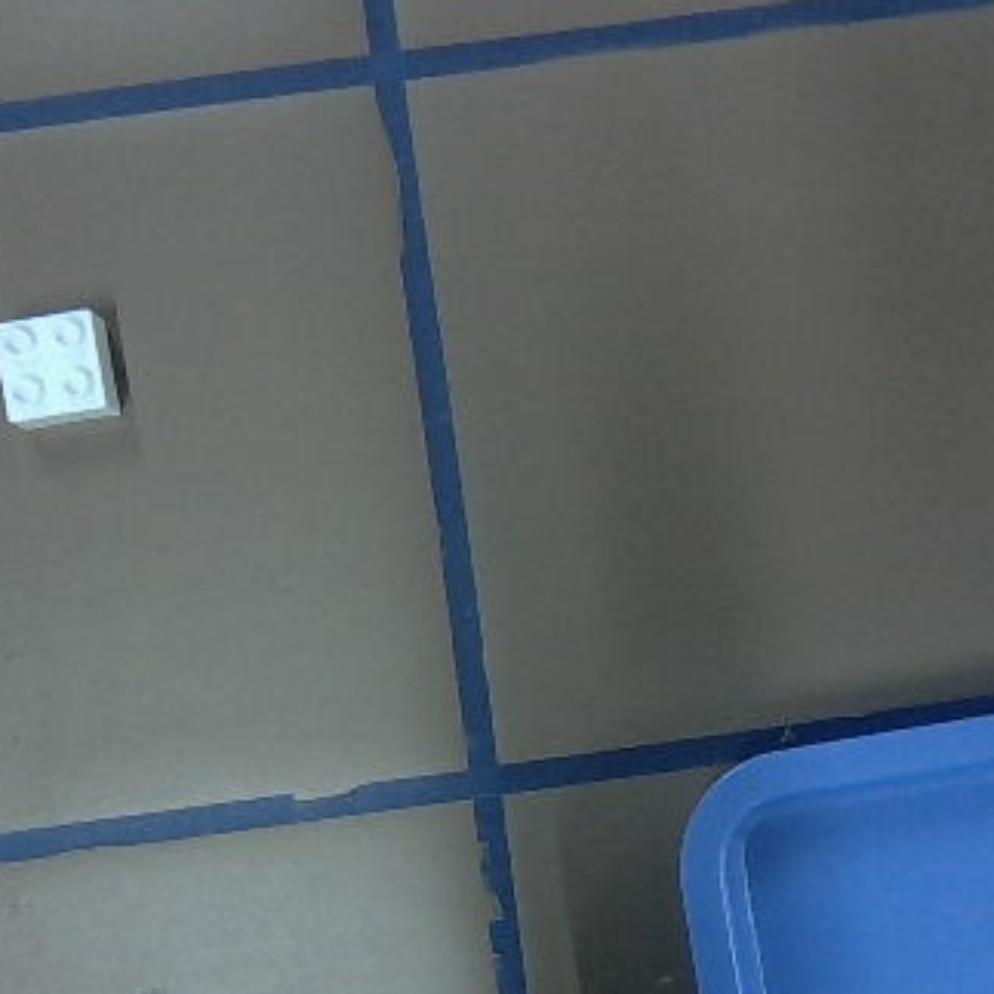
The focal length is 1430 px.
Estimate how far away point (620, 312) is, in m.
0.473
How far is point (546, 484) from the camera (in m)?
0.474
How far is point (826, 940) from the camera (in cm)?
47.6
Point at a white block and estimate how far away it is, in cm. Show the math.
Pixel: (56, 373)
Endpoints: (2, 378), (109, 360)
Size in the image = sqrt((109 - 2)**2 + (378 - 360)**2) = 109 px
True size ~ 3.4 cm
Depth = focal length * true size / size in the image = 1430 * 3.4 / 109 = 44.6 cm
